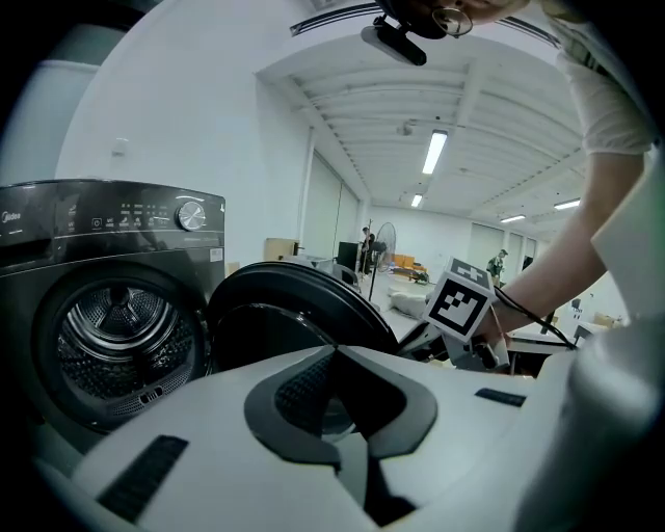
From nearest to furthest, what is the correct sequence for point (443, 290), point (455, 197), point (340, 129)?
point (443, 290)
point (340, 129)
point (455, 197)

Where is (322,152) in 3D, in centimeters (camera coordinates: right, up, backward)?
(-16.4, 198.6, -232.5)

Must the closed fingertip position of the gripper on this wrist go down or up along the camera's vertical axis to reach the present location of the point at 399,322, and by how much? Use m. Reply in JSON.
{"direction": "down", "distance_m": 0.710}

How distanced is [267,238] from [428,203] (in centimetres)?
499.1

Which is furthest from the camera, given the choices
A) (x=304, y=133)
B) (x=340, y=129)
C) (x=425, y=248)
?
(x=425, y=248)

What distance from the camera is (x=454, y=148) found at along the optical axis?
176.4cm

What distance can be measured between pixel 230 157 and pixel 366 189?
4.314m

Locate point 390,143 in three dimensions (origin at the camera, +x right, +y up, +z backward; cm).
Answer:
(99.1, 212.1, -217.3)

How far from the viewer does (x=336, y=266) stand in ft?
7.848

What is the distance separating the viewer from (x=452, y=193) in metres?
3.314

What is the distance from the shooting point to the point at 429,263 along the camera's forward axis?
4646 mm

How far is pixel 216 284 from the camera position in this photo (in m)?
0.368

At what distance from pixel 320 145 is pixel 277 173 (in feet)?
4.010

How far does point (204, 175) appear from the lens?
2.821ft

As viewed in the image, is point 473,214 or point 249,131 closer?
point 249,131

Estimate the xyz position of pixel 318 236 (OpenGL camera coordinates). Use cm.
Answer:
(-26.2, 59.6, -293.2)

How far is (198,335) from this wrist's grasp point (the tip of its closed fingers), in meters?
0.450

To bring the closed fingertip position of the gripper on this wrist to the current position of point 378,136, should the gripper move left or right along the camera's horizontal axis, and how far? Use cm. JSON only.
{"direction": "right", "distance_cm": 75.1}

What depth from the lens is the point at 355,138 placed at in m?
2.220

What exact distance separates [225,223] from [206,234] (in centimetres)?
104.6

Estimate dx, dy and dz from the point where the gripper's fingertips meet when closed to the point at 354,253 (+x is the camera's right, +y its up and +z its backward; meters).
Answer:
(0.395, 0.313, -2.639)

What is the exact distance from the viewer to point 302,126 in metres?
1.641

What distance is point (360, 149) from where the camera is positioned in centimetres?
251.8

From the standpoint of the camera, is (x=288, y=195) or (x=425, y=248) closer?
(x=288, y=195)

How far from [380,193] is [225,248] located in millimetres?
4820

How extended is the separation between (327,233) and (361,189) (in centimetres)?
214.5
